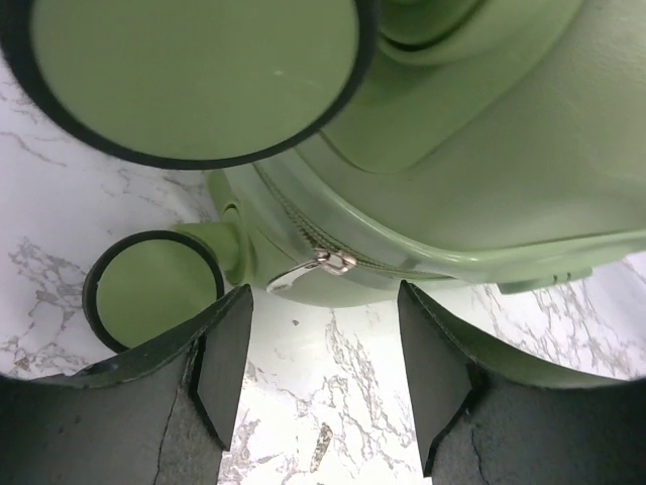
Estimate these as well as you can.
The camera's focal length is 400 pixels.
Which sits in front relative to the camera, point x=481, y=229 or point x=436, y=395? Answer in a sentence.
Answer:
Point x=436, y=395 is nearer.
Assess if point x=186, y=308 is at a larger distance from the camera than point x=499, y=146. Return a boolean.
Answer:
True
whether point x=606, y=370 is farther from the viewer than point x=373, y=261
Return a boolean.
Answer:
True
